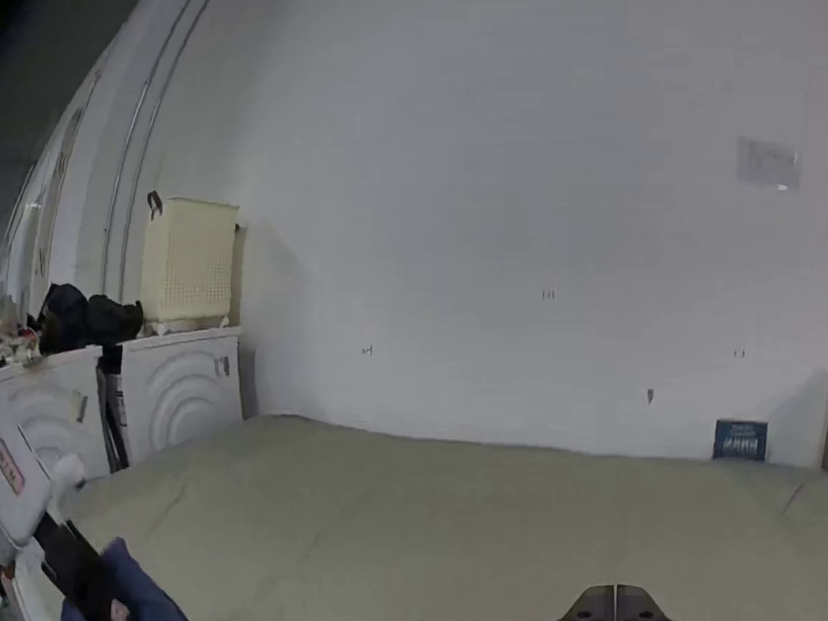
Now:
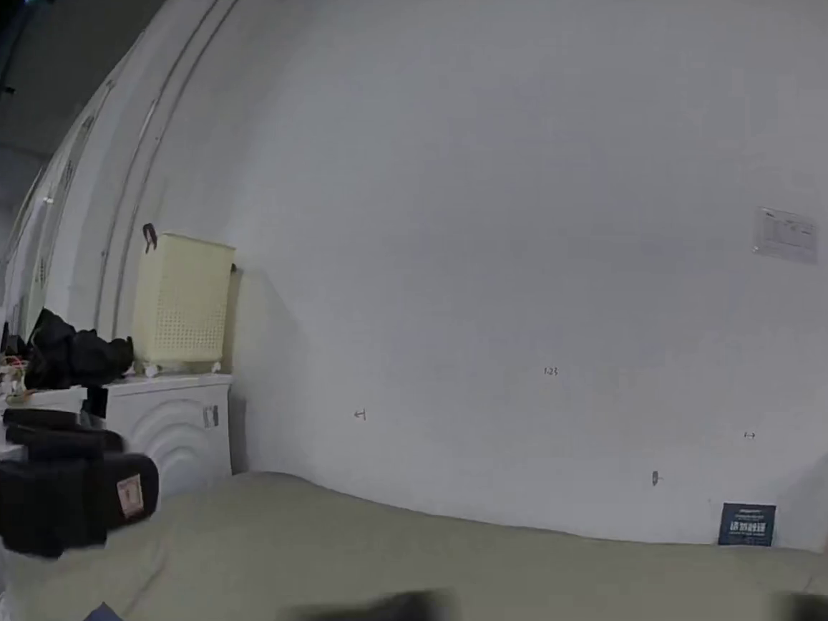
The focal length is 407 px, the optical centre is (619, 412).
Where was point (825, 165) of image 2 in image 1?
[807, 103]
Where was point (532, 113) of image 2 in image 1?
[523, 61]
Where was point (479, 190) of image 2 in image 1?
[475, 134]
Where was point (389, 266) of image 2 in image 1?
[390, 209]
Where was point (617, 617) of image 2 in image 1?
[614, 512]
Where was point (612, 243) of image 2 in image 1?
[603, 176]
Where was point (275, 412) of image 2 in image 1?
[283, 359]
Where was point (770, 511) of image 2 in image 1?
[762, 428]
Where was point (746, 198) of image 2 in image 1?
[730, 133]
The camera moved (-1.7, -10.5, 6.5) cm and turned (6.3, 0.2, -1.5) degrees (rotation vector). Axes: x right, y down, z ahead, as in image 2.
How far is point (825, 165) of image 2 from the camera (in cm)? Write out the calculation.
Match in image 1: (807, 103)
Lens distortion: too large to triangulate
Depth by eye ≈ 108.3 cm
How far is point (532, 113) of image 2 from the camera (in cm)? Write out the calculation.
Match in image 1: (523, 61)
Lens distortion: too large to triangulate
Depth by eye ≈ 107.9 cm
